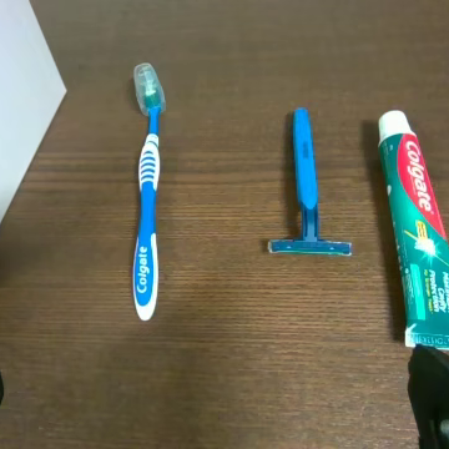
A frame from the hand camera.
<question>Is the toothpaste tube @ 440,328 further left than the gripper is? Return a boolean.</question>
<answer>false</answer>
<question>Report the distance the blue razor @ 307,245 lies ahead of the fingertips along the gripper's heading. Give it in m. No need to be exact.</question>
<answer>about 0.12 meters</answer>
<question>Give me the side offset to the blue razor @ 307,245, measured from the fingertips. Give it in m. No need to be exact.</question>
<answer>right by 0.06 meters</answer>
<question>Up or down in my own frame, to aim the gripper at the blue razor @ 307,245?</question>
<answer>down</answer>
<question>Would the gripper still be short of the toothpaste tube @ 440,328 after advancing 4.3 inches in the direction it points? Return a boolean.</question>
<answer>false</answer>
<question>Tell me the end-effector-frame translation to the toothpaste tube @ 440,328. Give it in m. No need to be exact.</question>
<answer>right by 0.11 meters, then down by 0.05 meters, then forward by 0.08 meters</answer>
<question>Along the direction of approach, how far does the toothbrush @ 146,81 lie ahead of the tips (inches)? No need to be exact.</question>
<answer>about 9 inches</answer>
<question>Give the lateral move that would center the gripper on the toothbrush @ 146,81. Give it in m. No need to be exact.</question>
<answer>left by 0.04 meters</answer>
